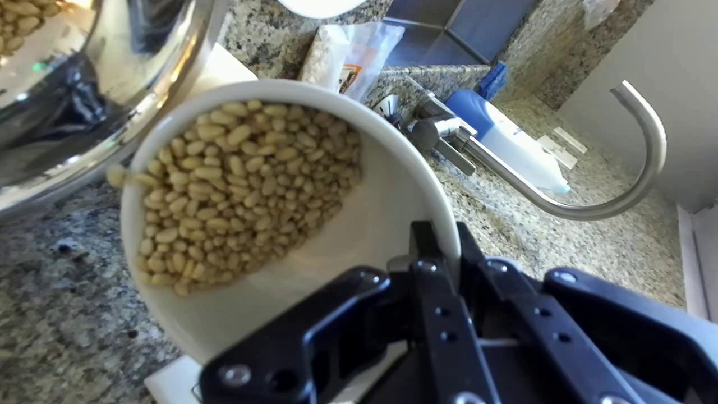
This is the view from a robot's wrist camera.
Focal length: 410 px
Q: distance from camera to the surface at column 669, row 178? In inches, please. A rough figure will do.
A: Approx. 52 in.
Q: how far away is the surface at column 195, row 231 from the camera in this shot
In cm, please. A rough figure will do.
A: Approx. 17 cm.
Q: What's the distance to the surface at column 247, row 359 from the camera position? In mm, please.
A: Approx. 88 mm.
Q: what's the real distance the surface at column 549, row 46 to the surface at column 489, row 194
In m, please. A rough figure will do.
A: Approx. 0.65 m.
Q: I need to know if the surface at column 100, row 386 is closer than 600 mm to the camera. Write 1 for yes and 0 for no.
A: 1
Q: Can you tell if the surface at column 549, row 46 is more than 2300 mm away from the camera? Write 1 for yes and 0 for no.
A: 0
